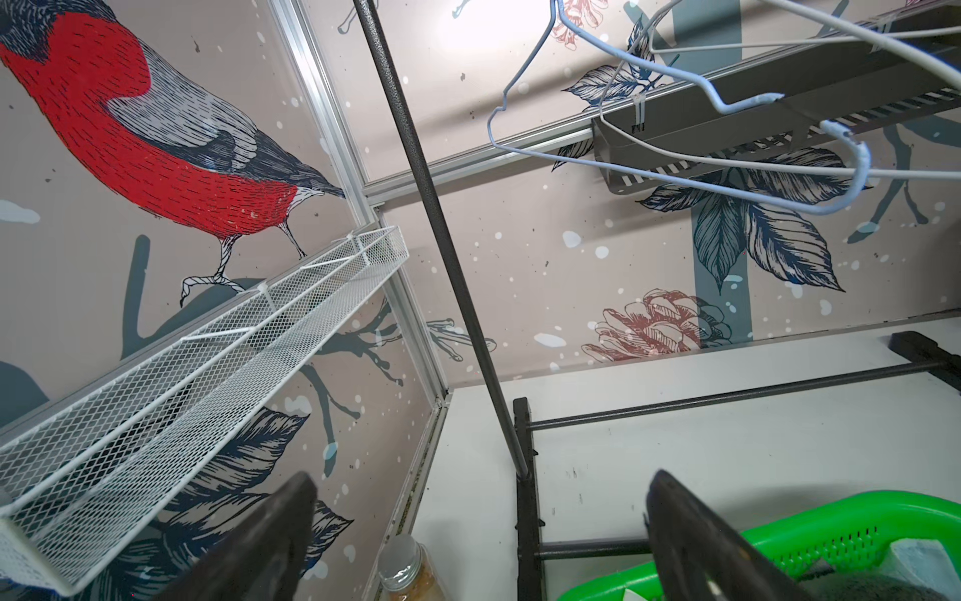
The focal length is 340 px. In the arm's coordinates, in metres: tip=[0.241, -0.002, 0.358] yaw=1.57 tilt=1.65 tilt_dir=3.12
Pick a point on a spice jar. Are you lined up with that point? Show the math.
Spice jar: pixel (411, 568)
Going straight down, the gripper lands: below the picture
Error right in the picture ≈ -0.137 m
Error up in the picture ≈ 0.141 m
Picture right, in the arm's axes = (cos(yaw), sin(yaw)) = (cos(1.57), sin(1.57)) = (0.001, 1.000)
Picture up, in the arm's axes = (-sin(yaw), cos(yaw)) = (-1.000, 0.001)
Move = error right × picture right + error up × picture up = -0.137 × (0.001, 1.000) + 0.141 × (-1.000, 0.001) = (-0.141, -0.137) m
Goal = tip + move = (0.241, -0.002) + (-0.141, -0.137) = (0.100, -0.139) m
Distance to move = √((-0.141)² + (-0.137)²) = 0.197 m
Lined up (within 0.02 m)? 0.197 ≥ 0.02, so no
